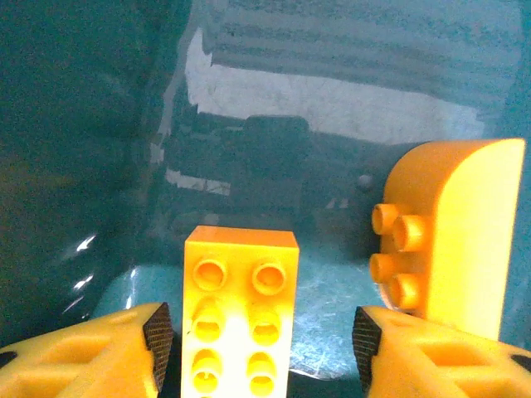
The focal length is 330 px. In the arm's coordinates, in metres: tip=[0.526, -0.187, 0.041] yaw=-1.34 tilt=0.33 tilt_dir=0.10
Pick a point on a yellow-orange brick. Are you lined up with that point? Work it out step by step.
Yellow-orange brick: at (241, 307)
Going straight down, the gripper lands at: (262, 320)
Offset right in the image ≈ -0.007 m
Offset up in the image ≈ 0.007 m
Image right, in the arm's axes = (cos(yaw), sin(yaw)) = (cos(-1.34), sin(-1.34)) = (0.229, -0.973)
Image up, in the arm's axes = (-sin(yaw), cos(yaw)) = (0.973, 0.229)
Move = offset right · image right + offset up · image up = -0.007 · (0.229, -0.973) + 0.007 · (0.973, 0.229) = (0.005, 0.008) m
Target = tip + move = (0.526, -0.187) + (0.005, 0.008) = (0.531, -0.179) m
Distance to move = √(0.005² + 0.008²) = 0.009 m
Lined up (within 0.02 m)? 0.009 < 0.02, so yes
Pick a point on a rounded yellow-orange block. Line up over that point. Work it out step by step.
Rounded yellow-orange block: at (452, 240)
Going straight down, the gripper lands at: (262, 320)
Offset right in the image ≈ 0.043 m
Offset up in the image ≈ 0.027 m
Image right, in the arm's axes = (cos(yaw), sin(yaw)) = (cos(-1.34), sin(-1.34)) = (0.229, -0.973)
Image up, in the arm's axes = (-sin(yaw), cos(yaw)) = (0.973, 0.229)
Move = offset right · image right + offset up · image up = 0.043 · (0.229, -0.973) + 0.027 · (0.973, 0.229) = (0.036, -0.036) m
Target = tip + move = (0.526, -0.187) + (0.036, -0.036) = (0.562, -0.223) m
Distance to move = √(0.036² + (-0.036)²) = 0.051 m
Lined up before moving (within 0.02 m)? 0.051 ≥ 0.02, so no
